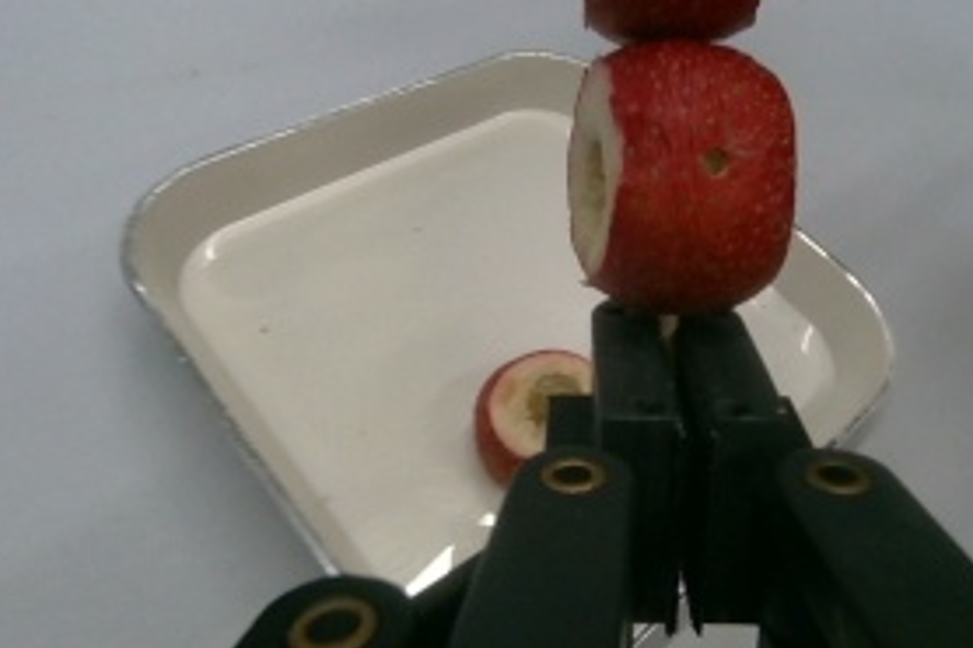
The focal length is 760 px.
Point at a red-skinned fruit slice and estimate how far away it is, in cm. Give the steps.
Position in the image: (540, 373)
Endpoints: (478, 451), (574, 354)
Size in the image = √((574 − 478)² + (451 − 354)²) = 136 px
Physical size ≈ 3.0 cm
Distance from the camera = focal length × physical size / size in the image = 760 × 3.0 / 136 = 16.8 cm
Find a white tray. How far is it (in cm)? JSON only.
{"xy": [351, 267], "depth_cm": 19.6}
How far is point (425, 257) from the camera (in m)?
0.203
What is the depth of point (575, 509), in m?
0.067
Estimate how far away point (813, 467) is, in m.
0.071
